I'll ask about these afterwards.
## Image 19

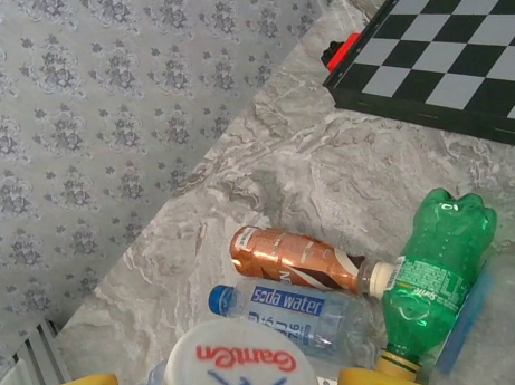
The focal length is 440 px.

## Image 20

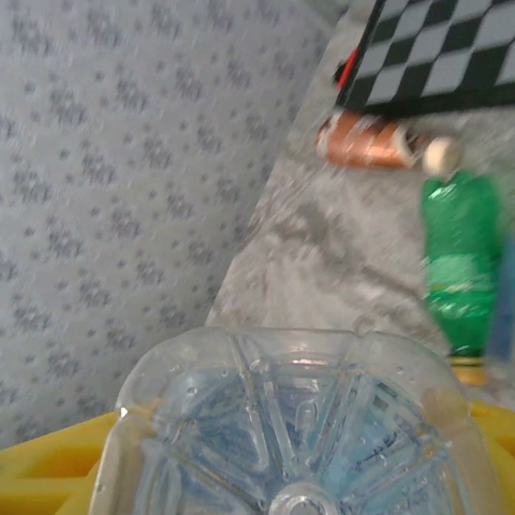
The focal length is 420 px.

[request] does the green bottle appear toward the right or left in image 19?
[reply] Right
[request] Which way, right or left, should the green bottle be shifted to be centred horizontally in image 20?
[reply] Left
